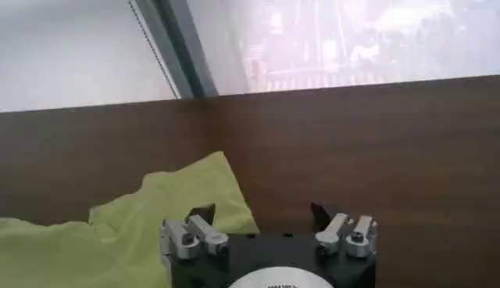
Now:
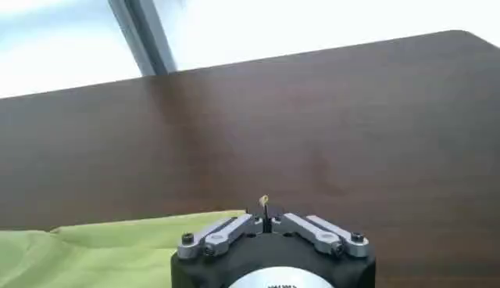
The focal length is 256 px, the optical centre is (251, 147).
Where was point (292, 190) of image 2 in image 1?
out of view
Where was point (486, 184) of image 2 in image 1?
out of view
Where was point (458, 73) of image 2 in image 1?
out of view
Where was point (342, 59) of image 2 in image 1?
[455, 107]
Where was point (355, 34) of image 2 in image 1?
[451, 40]
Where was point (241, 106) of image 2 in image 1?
[301, 186]
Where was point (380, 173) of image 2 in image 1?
out of view
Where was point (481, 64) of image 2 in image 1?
out of view
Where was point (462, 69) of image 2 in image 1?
out of view
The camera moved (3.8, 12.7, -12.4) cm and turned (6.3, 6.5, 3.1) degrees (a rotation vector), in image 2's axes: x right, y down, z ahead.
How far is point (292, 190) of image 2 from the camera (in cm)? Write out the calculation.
Match in image 1: out of view, so can't triangulate
Estimated depth: about 24.4 cm
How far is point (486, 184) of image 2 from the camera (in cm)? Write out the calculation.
Match in image 1: out of view, so can't triangulate
Estimated depth: about 21.3 cm
